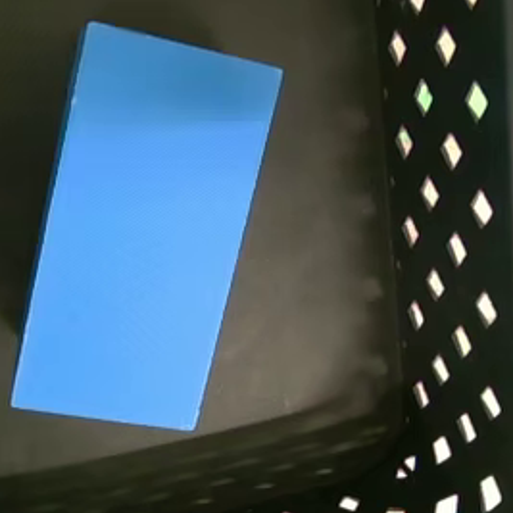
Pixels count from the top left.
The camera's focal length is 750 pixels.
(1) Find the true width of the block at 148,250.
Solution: Looks like 4.0 cm.
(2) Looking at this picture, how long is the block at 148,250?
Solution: Roughly 7.9 cm at its longest.
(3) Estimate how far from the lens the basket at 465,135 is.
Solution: Around 16.8 cm.
